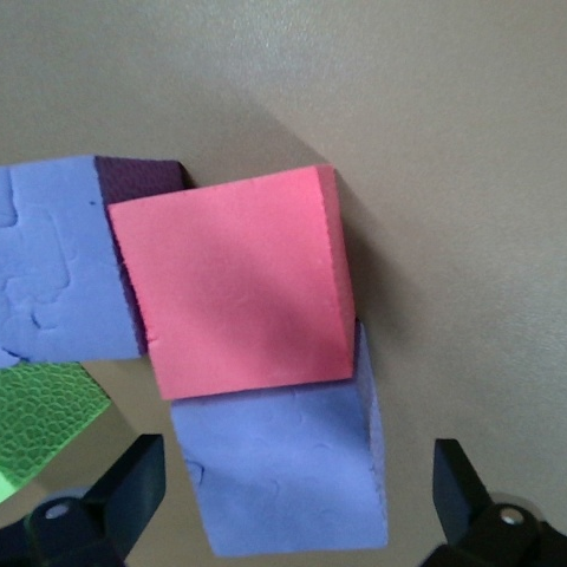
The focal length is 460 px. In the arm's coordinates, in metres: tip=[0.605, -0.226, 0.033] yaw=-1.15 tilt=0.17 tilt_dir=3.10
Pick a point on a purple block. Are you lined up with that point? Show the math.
Purple block: at (285, 478)
Spot straight below the gripper: (299, 461)
Offset right in the picture ≈ -0.002 m
Offset up in the picture ≈ 0.006 m (measured in the arm's xy plane; from this camera angle, the point appears below the landing spot)
Picture right, in the arm's axes = (cos(yaw), sin(yaw)) = (cos(-1.15), sin(-1.15)) = (0.408, -0.913)
Picture up, in the arm's axes = (-sin(yaw), cos(yaw)) = (0.913, 0.408)
Move = offset right * picture right + offset up * picture up = -0.002 * (0.408, -0.913) + 0.006 * (0.913, 0.408) = (0.005, 0.004) m
New position = tip + move = (0.605, -0.226) + (0.005, 0.004) = (0.610, -0.222) m
Distance to move = sqrt(0.005^2 + 0.004^2) = 0.006 m
Lined up (within 0.02 m)? 0.006 < 0.02, so yes
